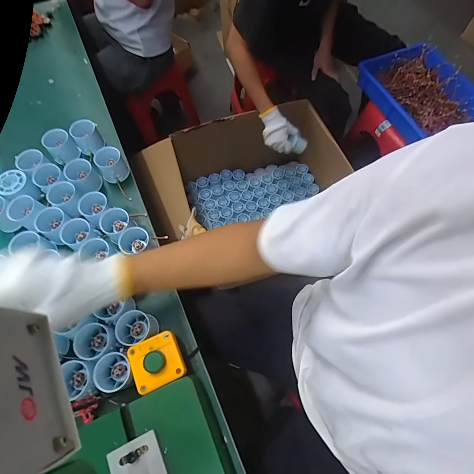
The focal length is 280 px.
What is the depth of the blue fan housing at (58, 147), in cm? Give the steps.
Edge pixels: (48, 130), (71, 160)
True span ≈ 8.0 cm
Span in pixels = √((71 - 48)² + (160 - 130)²) = 38 px
Distance = focal length · true span / span in pixels = 280 · 8.0 / 38 = 58.9 cm
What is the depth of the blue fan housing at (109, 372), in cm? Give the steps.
Edge pixels: (112, 351), (112, 393)
True span ≈ 6.1 cm
Span in pixels = 393 - 351 = 42 px
Distance = focal length · true span / span in pixels = 280 · 6.1 / 42 = 40.7 cm
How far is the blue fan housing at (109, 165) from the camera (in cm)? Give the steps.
Edge pixels: (101, 147), (122, 182)
True span ≈ 8.3 cm
Span in pixels = √((122 - 101)² + (182 - 147)²) = 41 px
Distance = focal length · true span / span in pixels = 280 · 8.3 / 41 = 56.7 cm
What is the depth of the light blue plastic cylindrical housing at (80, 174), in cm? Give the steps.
Edge pixels: (74, 159), (98, 191)
True span ≈ 7.9 cm
Span in pixels = √((98 - 74)² + (191 - 159)²) = 40 px
Distance = focal length · true span / span in pixels = 280 · 7.9 / 40 = 55.3 cm
